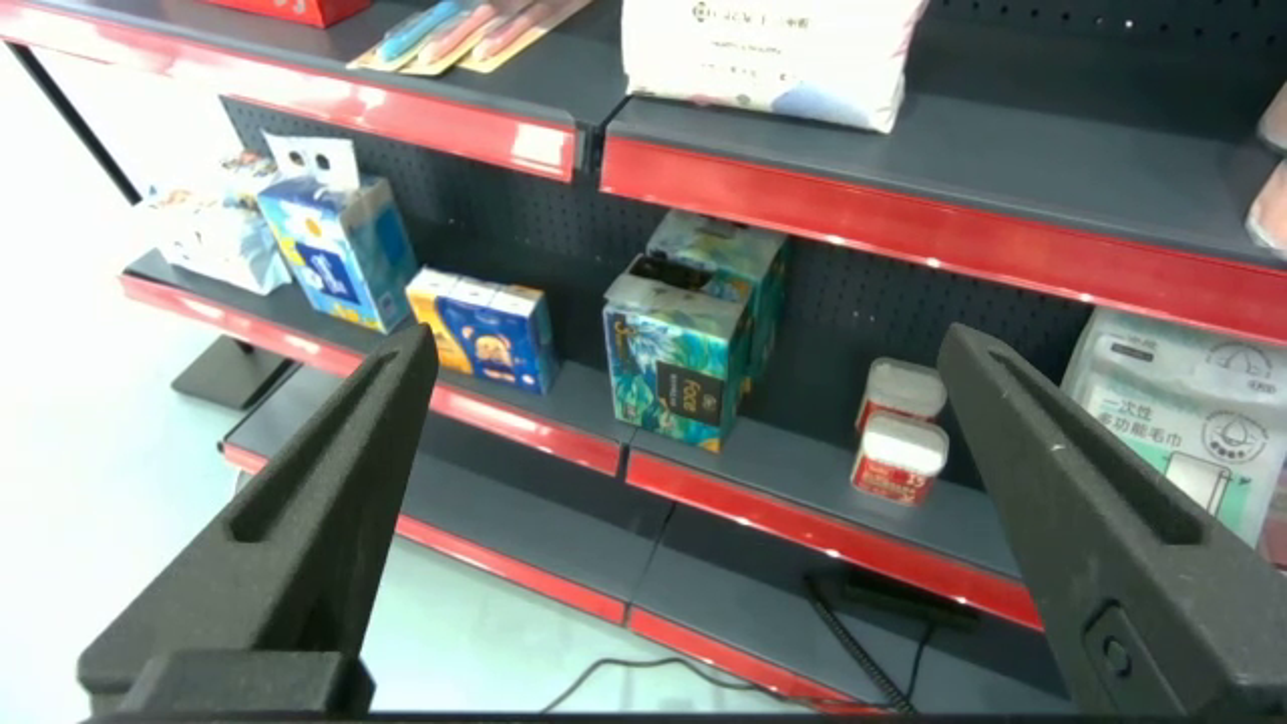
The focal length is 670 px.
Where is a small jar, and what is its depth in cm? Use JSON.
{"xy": [899, 461], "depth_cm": 65.9}
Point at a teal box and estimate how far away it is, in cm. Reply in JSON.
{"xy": [676, 330], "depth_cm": 61.9}
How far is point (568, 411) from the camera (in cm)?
76.6
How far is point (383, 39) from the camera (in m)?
0.541
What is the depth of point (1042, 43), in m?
0.544
